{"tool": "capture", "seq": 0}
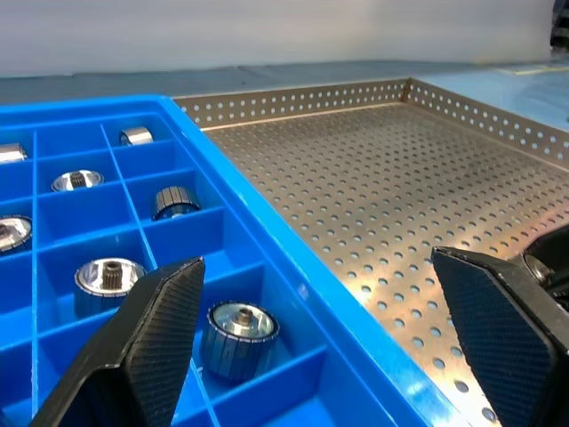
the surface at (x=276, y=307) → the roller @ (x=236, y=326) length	2.5 cm
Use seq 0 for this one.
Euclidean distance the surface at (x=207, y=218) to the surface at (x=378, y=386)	14.8 cm
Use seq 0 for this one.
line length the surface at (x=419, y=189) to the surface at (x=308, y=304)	24.2 cm
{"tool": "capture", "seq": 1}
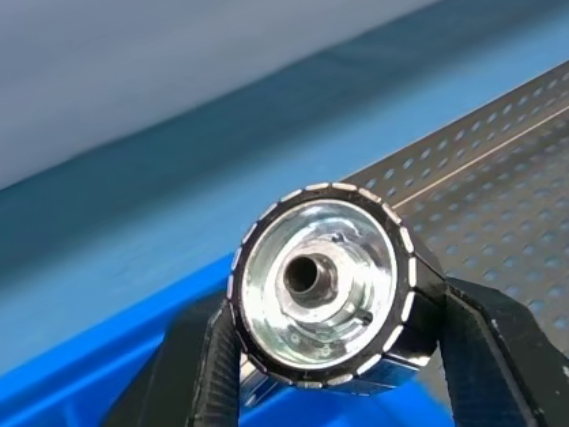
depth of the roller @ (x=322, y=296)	10.3 cm
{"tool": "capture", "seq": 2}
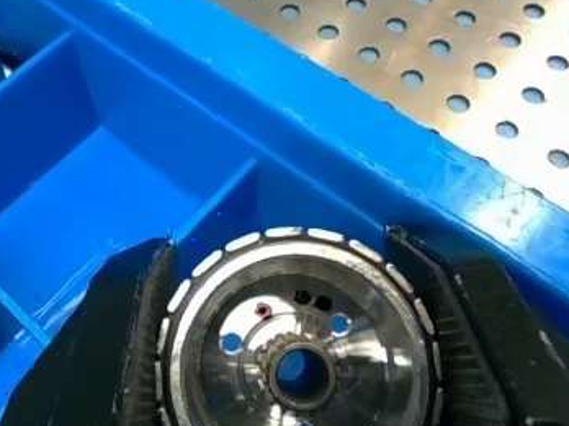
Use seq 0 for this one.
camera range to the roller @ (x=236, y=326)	17.4 cm
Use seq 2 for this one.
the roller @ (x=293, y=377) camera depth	9.5 cm
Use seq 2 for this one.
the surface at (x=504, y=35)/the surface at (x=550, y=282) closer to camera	the surface at (x=550, y=282)
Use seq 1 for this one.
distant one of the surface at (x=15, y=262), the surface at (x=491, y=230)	the surface at (x=15, y=262)
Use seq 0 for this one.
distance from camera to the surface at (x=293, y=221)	29.4 cm
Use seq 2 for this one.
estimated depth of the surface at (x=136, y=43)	13.4 cm
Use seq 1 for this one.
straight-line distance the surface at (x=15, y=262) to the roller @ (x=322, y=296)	40.5 cm
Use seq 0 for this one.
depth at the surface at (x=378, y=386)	12.9 cm
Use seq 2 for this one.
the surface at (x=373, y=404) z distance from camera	9.2 cm
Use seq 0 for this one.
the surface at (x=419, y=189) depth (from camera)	35.6 cm
